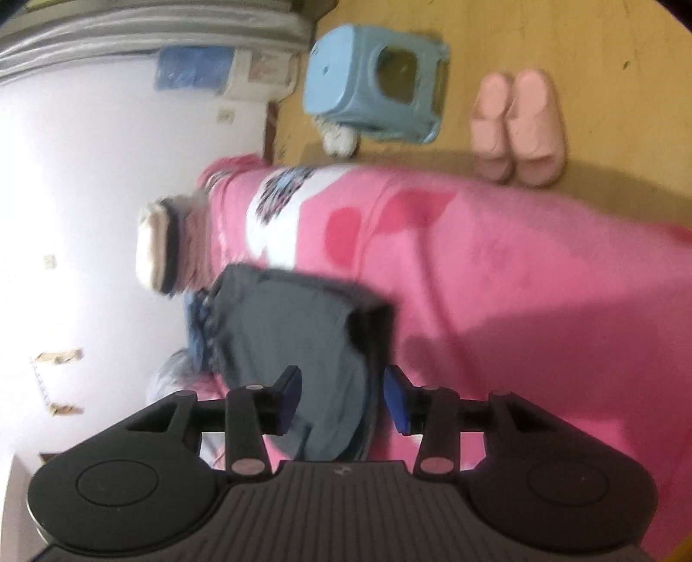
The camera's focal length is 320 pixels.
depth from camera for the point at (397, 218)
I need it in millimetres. Estimated at 197 mm.
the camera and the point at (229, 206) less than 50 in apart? yep
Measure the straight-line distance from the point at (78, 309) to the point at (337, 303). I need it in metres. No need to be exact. Roughly 2.00 m.
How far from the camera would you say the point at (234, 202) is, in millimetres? Close to 531 mm.
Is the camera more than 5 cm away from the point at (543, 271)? yep
